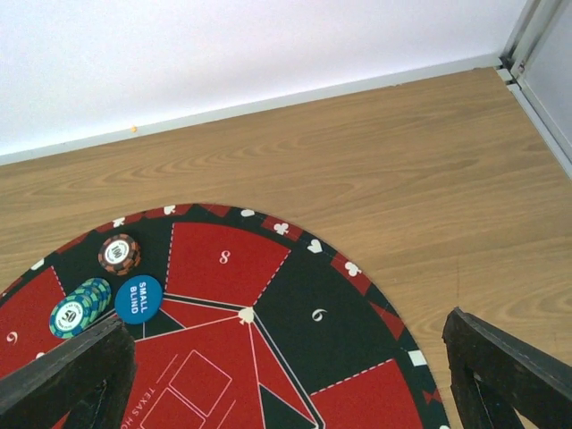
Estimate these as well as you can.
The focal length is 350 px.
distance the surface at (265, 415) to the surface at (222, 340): 2.9 inches
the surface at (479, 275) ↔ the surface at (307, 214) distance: 6.8 inches
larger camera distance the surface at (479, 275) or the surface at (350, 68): The surface at (350, 68)
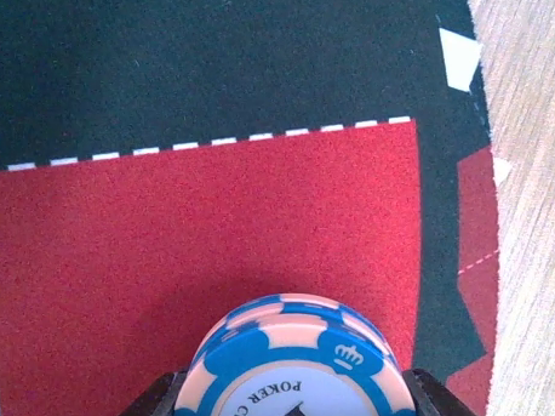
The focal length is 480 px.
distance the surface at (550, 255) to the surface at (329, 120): 2.5 inches
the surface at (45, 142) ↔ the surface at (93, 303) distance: 1.3 inches
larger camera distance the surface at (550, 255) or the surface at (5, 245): The surface at (550, 255)
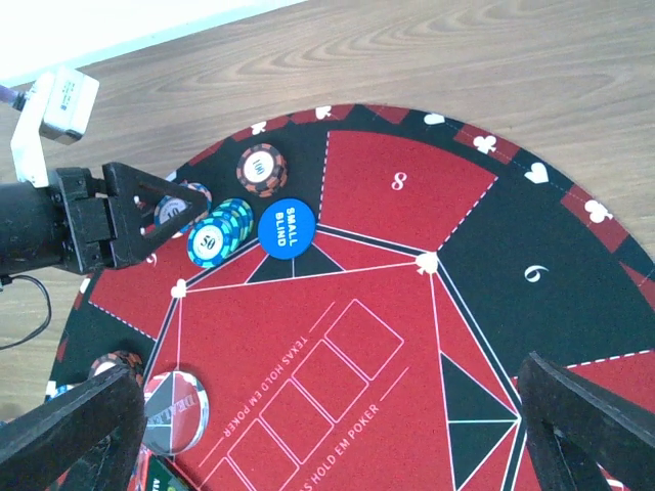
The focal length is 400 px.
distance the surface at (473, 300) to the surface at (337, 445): 5.2 inches
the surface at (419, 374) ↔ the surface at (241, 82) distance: 11.7 inches
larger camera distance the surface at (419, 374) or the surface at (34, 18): The surface at (34, 18)
